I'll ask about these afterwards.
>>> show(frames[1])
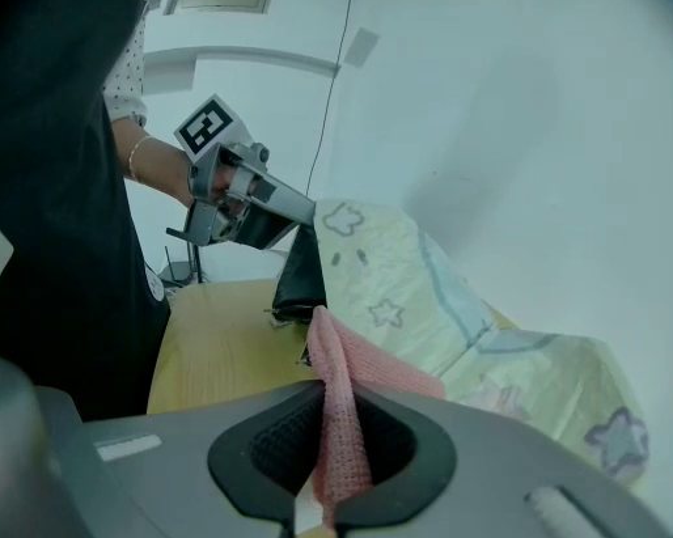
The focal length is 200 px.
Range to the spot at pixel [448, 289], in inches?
Approximately 6.7 in
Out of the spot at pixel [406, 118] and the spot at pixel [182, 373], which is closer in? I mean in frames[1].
The spot at pixel [182, 373]
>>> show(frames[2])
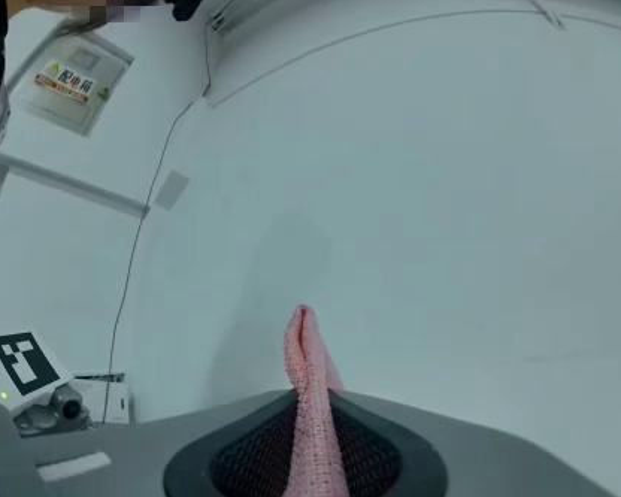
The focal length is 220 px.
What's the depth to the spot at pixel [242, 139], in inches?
Approximately 35.5 in
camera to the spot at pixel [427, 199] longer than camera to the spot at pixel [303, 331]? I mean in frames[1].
Yes
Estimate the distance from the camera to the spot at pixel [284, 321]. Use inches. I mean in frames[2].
Approximately 22.7 in
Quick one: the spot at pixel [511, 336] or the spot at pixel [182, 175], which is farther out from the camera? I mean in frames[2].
The spot at pixel [182, 175]
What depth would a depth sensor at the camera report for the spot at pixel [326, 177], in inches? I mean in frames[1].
Approximately 41.2 in
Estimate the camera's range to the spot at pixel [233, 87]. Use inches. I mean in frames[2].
Approximately 43.5 in
